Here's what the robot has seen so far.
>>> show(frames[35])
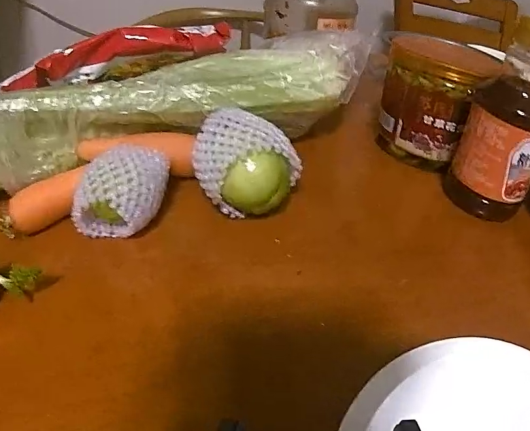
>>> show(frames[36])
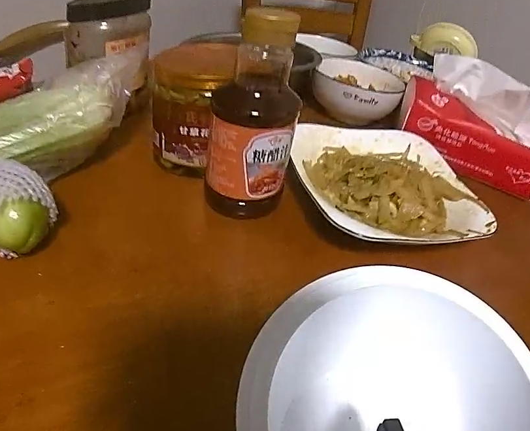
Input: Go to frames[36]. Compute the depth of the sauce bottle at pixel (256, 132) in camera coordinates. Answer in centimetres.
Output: 25.8cm
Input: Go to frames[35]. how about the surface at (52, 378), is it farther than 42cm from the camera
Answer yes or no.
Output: no
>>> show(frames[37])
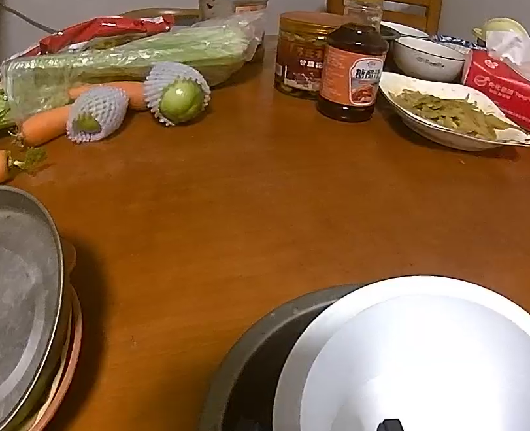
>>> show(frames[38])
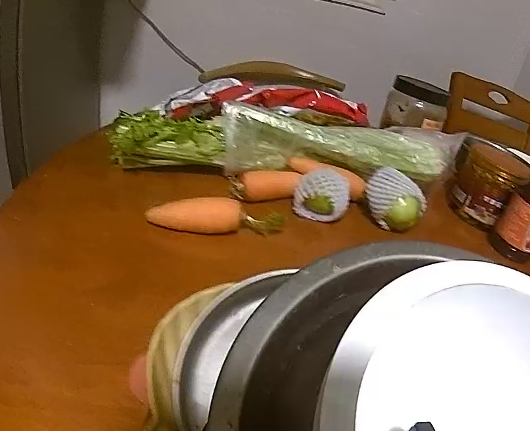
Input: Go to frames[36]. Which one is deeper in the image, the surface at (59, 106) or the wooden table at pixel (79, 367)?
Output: the surface at (59, 106)
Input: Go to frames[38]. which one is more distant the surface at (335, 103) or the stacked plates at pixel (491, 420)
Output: the surface at (335, 103)
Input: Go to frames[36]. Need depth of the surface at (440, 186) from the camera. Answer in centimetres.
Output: 35.3cm
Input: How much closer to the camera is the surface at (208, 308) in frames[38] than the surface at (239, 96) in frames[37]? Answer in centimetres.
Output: 24.4cm
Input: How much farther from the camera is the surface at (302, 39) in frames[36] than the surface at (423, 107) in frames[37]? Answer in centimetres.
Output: 13.5cm
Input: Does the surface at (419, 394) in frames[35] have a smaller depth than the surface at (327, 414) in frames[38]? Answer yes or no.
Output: no
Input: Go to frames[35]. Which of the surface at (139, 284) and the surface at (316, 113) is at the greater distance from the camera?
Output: the surface at (316, 113)
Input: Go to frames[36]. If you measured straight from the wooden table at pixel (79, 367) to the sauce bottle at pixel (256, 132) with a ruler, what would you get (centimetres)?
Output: 17.6cm
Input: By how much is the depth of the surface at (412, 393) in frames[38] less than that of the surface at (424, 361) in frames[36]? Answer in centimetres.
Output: 2.0cm
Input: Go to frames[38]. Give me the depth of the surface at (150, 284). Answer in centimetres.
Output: 30.5cm
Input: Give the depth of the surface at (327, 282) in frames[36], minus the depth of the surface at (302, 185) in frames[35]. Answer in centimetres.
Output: -15.9cm
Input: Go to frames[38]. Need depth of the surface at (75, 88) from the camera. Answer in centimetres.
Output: 107.2cm
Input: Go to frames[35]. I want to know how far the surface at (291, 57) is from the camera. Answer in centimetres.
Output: 28.9cm
